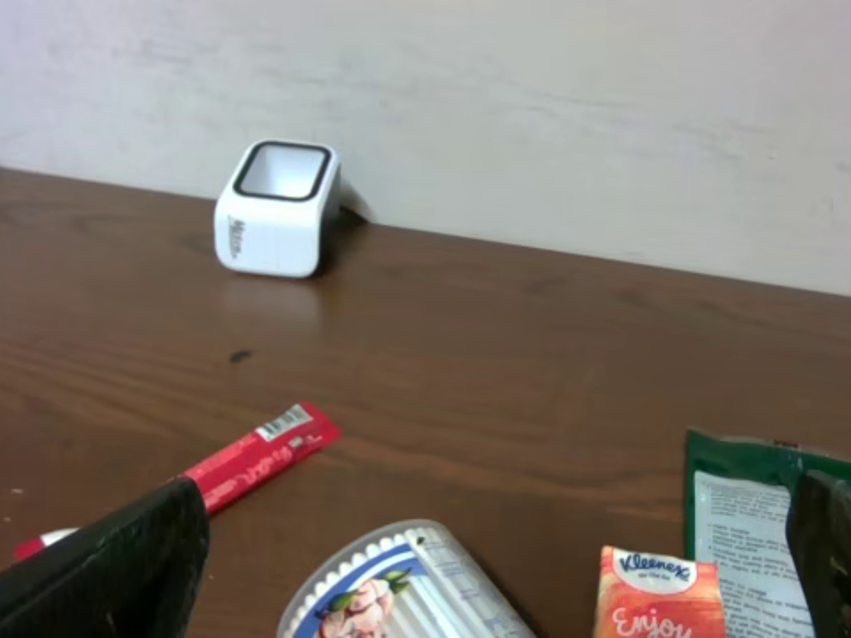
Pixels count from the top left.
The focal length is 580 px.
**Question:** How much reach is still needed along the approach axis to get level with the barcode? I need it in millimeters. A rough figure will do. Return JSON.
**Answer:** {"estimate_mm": 211}

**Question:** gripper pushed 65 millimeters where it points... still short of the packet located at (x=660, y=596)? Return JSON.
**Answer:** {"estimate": true}

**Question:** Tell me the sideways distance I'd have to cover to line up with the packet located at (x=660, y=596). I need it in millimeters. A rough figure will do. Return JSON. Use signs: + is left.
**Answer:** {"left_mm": -71}

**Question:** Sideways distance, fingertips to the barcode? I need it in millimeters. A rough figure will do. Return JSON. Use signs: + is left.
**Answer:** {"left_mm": 116}

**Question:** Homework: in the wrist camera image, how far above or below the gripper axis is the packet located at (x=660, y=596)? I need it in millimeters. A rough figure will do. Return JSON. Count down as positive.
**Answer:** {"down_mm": 133}

